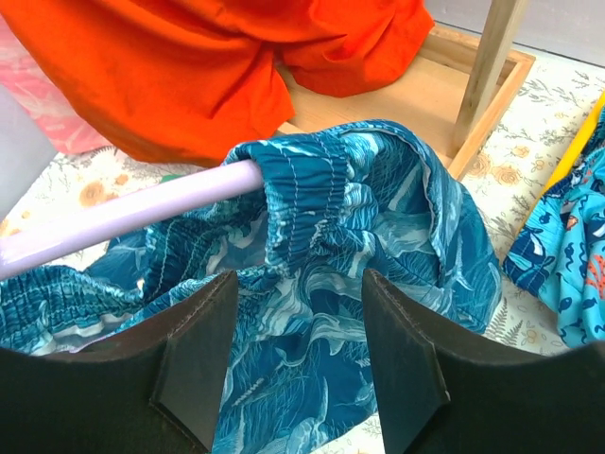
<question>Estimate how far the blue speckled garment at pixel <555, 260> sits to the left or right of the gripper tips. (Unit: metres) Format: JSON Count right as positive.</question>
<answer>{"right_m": 0.235}</answer>
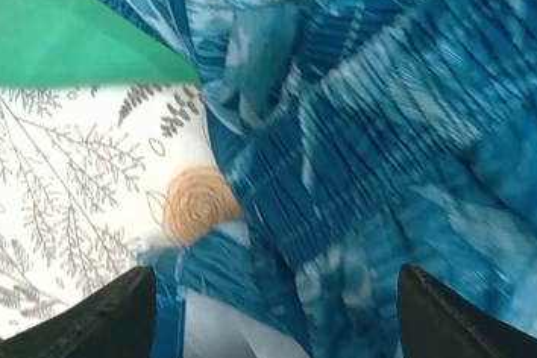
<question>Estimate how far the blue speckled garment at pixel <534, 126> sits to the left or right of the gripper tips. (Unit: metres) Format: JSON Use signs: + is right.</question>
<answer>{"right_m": 0.068}</answer>
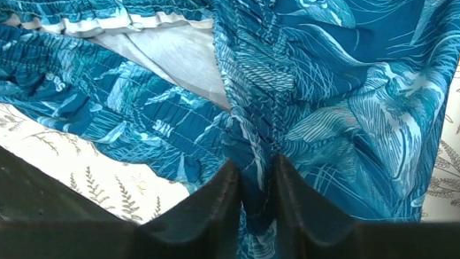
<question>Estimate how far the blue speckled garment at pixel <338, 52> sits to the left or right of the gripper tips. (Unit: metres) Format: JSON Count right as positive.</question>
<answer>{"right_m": 0.044}</answer>
